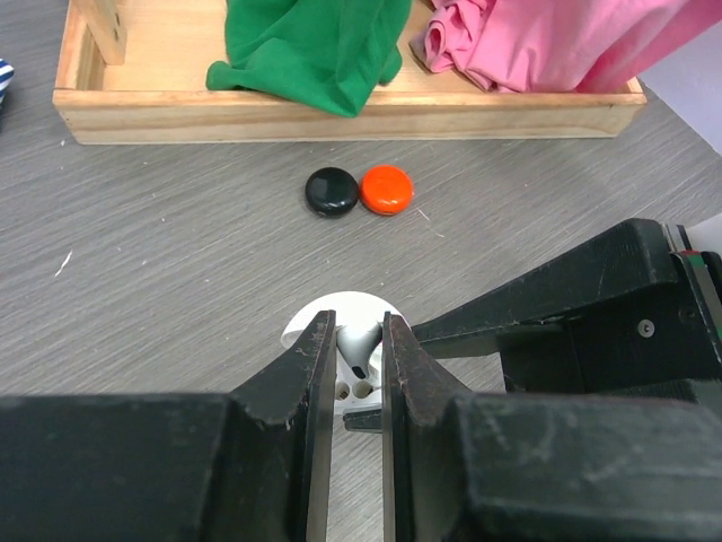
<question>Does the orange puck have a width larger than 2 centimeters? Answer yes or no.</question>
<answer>yes</answer>
